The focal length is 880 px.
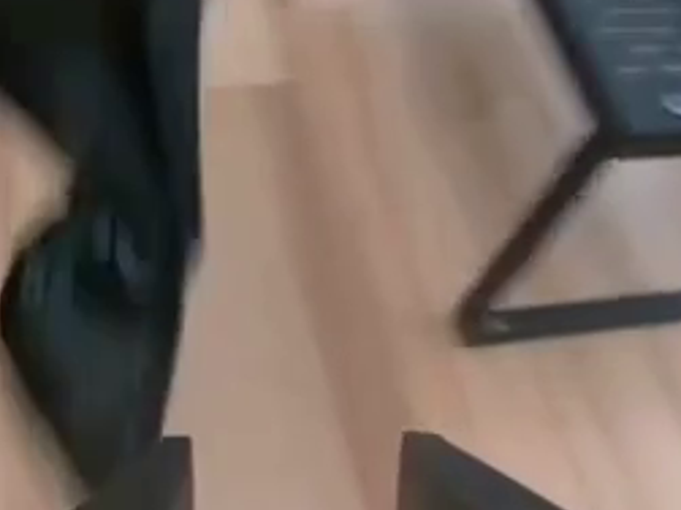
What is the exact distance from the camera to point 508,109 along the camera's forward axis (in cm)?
45.6

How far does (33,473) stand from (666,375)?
0.26m

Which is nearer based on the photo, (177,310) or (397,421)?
(177,310)

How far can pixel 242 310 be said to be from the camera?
35.5cm

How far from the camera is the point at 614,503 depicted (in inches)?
13.87

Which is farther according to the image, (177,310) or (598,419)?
(598,419)

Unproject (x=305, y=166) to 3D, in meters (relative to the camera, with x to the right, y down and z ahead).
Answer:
(-0.018, -0.039, 0.404)

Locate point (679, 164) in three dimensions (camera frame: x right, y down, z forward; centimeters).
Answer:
(16.5, -4.4, 46.5)

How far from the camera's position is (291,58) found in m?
0.44

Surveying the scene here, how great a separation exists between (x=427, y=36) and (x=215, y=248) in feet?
0.58

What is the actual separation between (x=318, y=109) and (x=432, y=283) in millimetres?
102

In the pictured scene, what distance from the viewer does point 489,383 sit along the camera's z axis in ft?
1.20

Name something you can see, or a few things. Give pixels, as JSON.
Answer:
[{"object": "held plate", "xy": [85, 343]}]

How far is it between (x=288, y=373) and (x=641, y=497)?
14.7 centimetres

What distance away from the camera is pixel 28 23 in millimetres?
163

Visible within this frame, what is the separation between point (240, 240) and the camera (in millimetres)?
373

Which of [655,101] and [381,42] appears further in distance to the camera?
[381,42]

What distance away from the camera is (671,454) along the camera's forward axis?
37.1 cm
